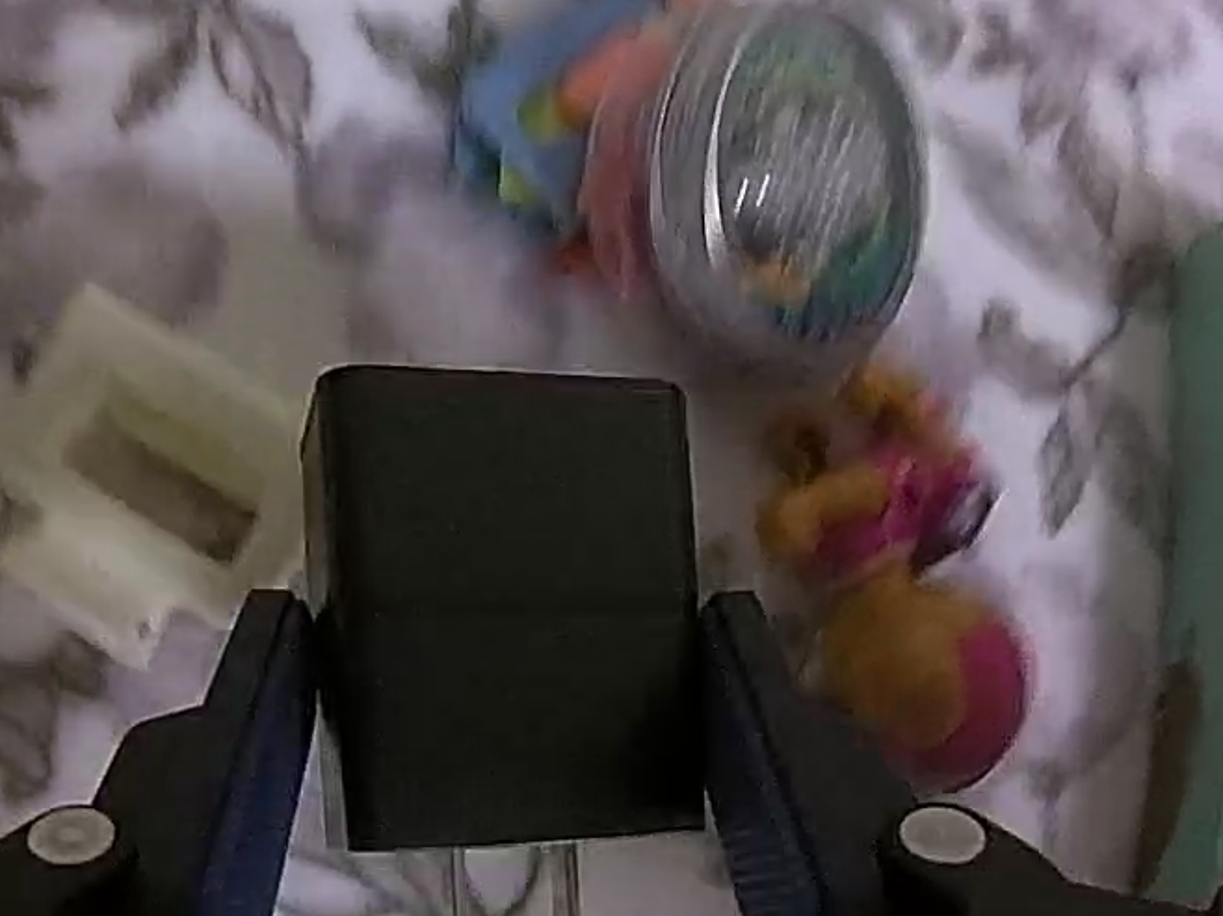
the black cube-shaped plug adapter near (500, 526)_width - 3.9 centimeters
